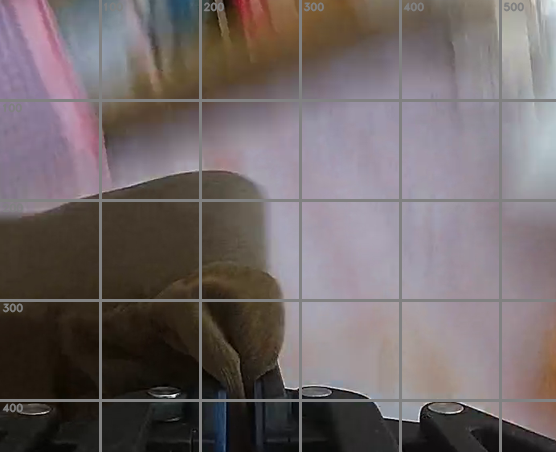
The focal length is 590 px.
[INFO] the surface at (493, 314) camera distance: 13.3 in
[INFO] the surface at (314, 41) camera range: 23.4 in
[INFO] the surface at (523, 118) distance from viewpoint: 18.4 in
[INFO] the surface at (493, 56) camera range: 18.7 in
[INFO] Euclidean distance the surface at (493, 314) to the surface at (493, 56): 9.6 in
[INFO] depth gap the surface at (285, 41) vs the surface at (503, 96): 5.2 in
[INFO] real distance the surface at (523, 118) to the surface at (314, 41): 9.1 in
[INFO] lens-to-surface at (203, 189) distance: 7.4 in
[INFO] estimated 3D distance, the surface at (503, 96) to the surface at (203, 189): 14.8 in
